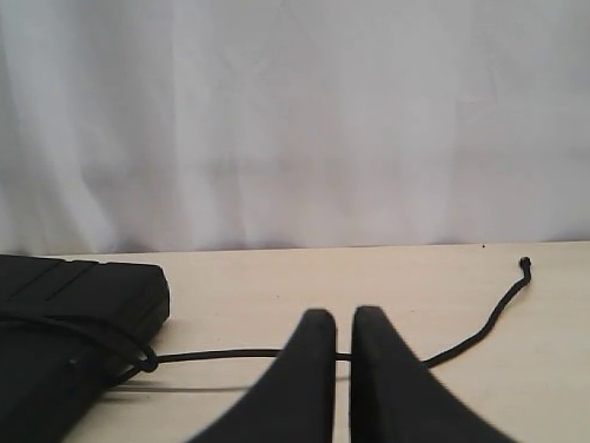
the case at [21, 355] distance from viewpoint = 17.5 inches
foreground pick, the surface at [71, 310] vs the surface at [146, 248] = the surface at [71, 310]
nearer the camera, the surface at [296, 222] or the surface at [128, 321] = the surface at [128, 321]
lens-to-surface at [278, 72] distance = 26.4 inches
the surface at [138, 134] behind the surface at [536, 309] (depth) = 5.7 inches
